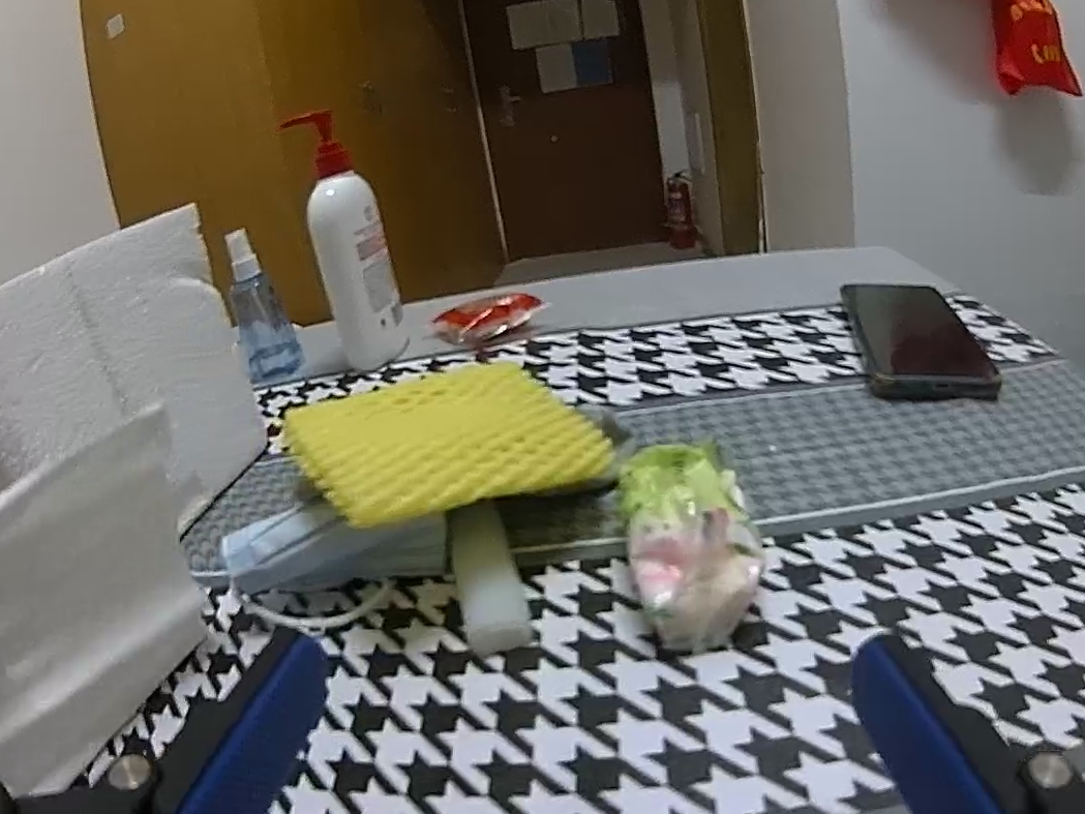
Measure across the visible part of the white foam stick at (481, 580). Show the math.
True size ≈ 2.4 cm
Endpoints: (454, 586), (518, 573)
Size in the image = √((518 − 454)² + (586 − 573)²) = 65 px
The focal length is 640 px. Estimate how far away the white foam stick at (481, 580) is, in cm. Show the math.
Depth = focal length × true size ÷ size in the image = 640 × 2.4 ÷ 65 = 23.6 cm
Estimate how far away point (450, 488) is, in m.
0.195
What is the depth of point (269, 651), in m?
0.097
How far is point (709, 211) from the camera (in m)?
3.039
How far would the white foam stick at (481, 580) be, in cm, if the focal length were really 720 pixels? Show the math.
Depth = focal length × true size ÷ size in the image = 720 × 2.4 ÷ 65 = 26.6 cm
